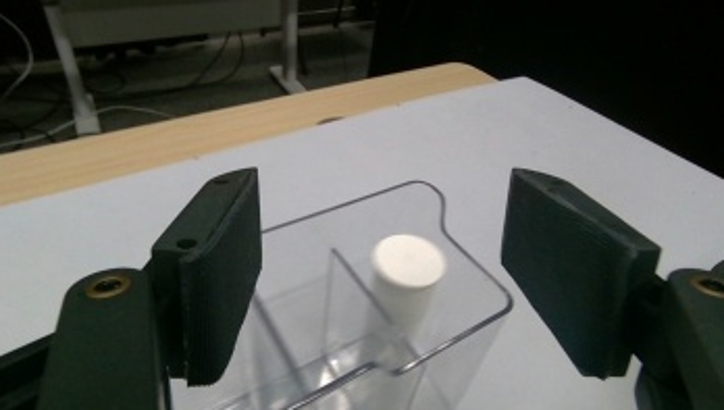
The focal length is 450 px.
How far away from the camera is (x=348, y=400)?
13.0 cm

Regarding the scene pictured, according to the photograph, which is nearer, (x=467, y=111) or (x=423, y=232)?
(x=423, y=232)

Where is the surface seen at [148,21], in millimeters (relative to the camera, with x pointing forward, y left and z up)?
(1402, 676, 581)

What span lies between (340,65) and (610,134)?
1684 mm

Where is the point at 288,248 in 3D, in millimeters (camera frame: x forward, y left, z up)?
(187, 31, -18)

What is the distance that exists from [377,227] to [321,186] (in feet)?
0.498

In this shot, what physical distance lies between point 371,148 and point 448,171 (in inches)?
2.70

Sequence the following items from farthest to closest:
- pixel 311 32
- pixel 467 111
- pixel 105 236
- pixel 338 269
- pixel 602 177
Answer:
pixel 311 32 → pixel 467 111 → pixel 602 177 → pixel 105 236 → pixel 338 269

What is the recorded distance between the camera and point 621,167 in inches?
16.29

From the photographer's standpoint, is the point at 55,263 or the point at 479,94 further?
the point at 479,94

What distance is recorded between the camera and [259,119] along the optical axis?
0.446 m

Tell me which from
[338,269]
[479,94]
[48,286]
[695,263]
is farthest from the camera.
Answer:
[479,94]

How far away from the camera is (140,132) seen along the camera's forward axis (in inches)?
16.10

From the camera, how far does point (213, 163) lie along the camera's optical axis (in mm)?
353

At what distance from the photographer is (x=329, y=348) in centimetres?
23.3

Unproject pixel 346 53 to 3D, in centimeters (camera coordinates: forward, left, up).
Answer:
(212.8, 7.5, 72.0)

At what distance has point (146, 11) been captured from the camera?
4.534 ft

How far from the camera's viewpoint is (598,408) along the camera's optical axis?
0.759 feet

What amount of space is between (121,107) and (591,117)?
5.082 feet

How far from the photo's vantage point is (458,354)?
160 mm

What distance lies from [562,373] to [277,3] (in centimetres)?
160.2

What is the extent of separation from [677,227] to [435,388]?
29.0cm

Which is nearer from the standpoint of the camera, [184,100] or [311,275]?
[311,275]
